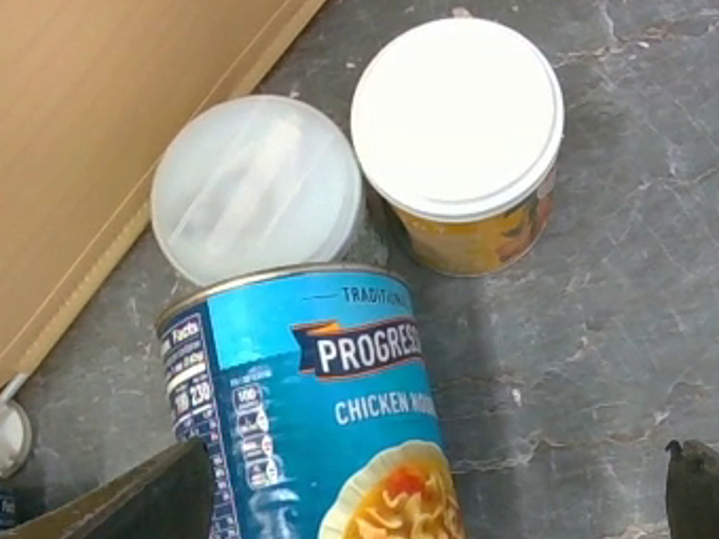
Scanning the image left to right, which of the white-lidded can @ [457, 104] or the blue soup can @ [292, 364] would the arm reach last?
the white-lidded can
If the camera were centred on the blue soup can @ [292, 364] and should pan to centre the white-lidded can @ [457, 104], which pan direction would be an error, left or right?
left
